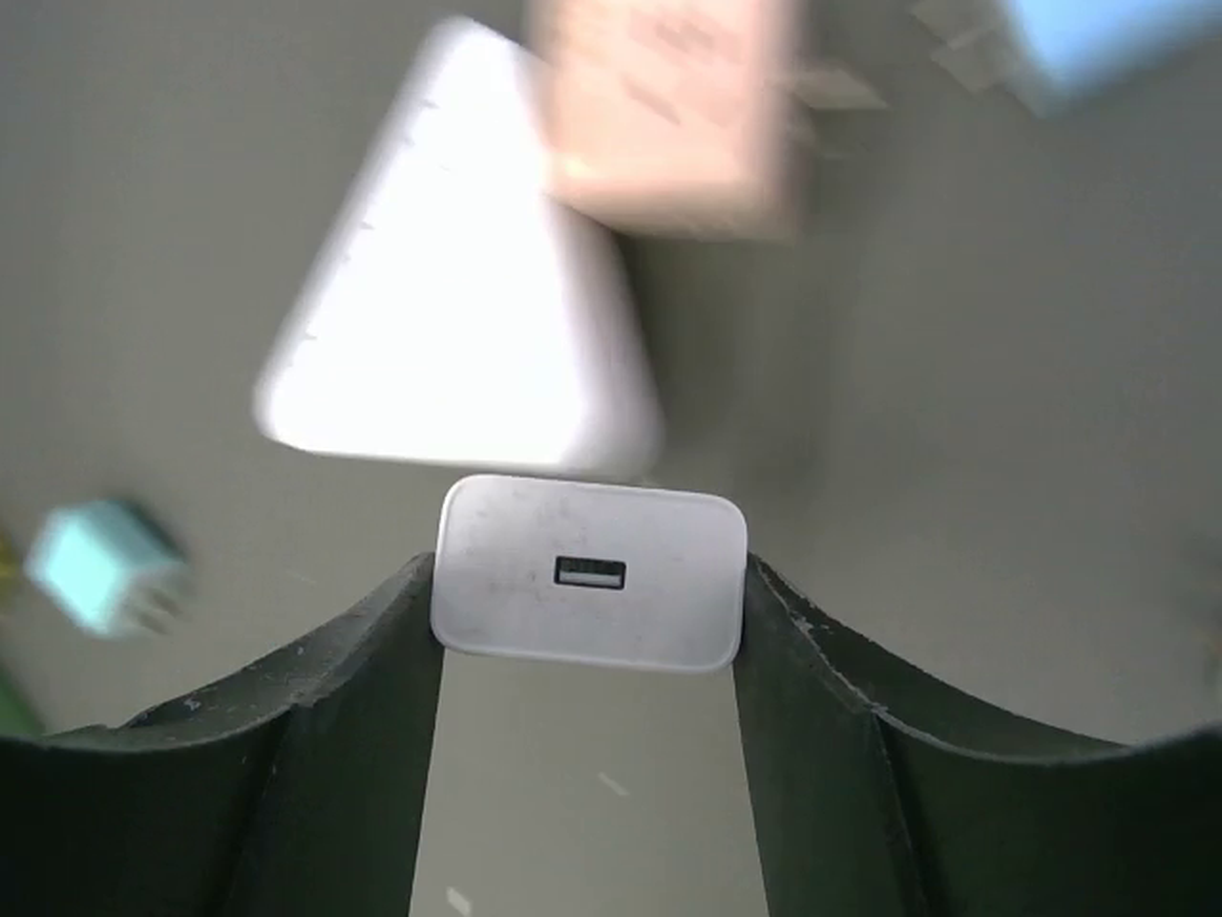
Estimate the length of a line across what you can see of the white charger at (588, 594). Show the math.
Real size: about 3.0 cm
Endpoints: (582, 662), (598, 486)
Size in pixels = sqrt((598 - 582)^2 + (662 - 486)^2) = 177 px
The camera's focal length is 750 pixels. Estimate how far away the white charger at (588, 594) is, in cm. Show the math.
Distance from the camera = focal length * real size / size in pixels = 750 * 3.0 / 177 = 12.7 cm
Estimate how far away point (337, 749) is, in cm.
8.0
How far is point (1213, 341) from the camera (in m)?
0.195
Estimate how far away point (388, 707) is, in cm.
9.8
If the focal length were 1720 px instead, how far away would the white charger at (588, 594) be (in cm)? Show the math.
Distance from the camera = focal length * real size / size in pixels = 1720 * 3.0 / 177 = 29.2 cm
